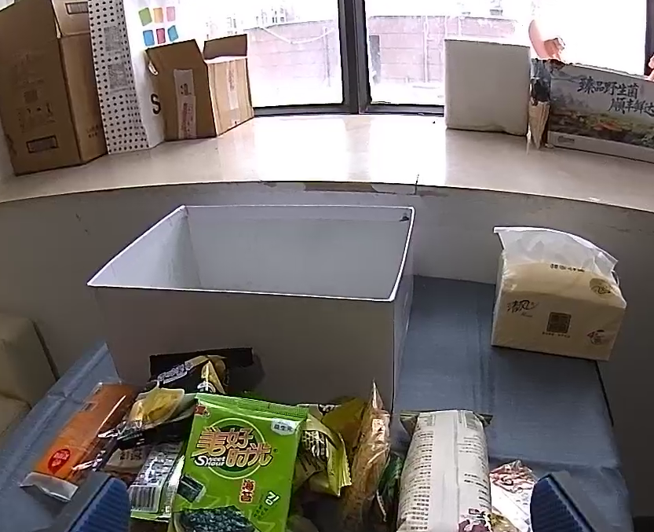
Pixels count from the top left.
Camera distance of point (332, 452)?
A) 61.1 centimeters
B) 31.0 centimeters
B
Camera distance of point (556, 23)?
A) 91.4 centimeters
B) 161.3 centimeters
A
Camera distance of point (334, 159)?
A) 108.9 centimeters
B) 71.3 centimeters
B
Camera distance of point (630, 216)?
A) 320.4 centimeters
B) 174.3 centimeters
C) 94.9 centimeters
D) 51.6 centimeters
D
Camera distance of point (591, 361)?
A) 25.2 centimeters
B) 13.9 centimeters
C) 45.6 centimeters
C
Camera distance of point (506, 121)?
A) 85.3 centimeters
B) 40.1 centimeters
A
